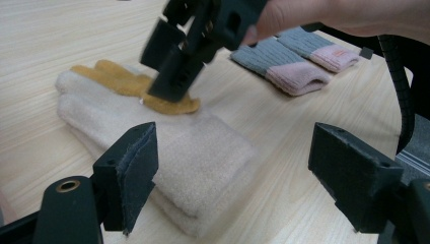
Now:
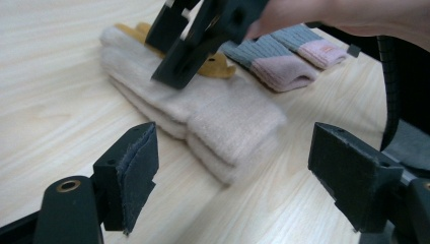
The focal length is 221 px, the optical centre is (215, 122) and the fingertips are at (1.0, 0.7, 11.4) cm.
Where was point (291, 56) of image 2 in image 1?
[304, 62]
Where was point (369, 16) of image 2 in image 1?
[371, 15]
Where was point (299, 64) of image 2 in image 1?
[312, 69]
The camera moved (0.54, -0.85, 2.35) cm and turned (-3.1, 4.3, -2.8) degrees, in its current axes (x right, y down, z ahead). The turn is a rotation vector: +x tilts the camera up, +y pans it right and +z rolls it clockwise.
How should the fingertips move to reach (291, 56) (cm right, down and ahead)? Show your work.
Match in image 1: (304, 62)
Lens distortion: small
Corrected for the turn = (304, 62) rotated by (3.1, -4.3, 2.8) degrees = (290, 55)
Shift in x = 290 - 291 = -1 px, too small to triangulate
Estimated depth ≈ 30.2 cm
Right of the camera = (x - centre x) * depth / focal length = (291 - 215) * 30.2 / 221 = 10.4 cm
Down from the camera = (y - centre y) * depth / focal length = (56 - 122) * 30.2 / 221 = -9.0 cm
From the fingertips = (right, down, depth) - fingertips = (10.4, -9.0, 30.2) - (1.0, 0.7, 11.4) = (9.4, -9.7, 18.8) cm
If I closed now, would that point be between the fingertips? no
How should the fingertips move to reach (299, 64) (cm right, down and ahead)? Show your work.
Match in image 1: (312, 69)
Lens distortion: small
Corrected for the turn = (312, 69) rotated by (3.1, -4.3, 2.8) degrees = (297, 62)
Shift in x = 297 - 299 = -2 px, too small to triangulate
Estimated depth ≈ 27.9 cm
Right of the camera = (x - centre x) * depth / focal length = (299 - 215) * 27.9 / 221 = 10.6 cm
Down from the camera = (y - centre y) * depth / focal length = (64 - 122) * 27.9 / 221 = -7.3 cm
From the fingertips = (right, down, depth) - fingertips = (10.6, -7.3, 27.9) - (1.0, 0.7, 11.4) = (9.6, -8.0, 16.5) cm
If I closed now, would that point be between the fingertips? no
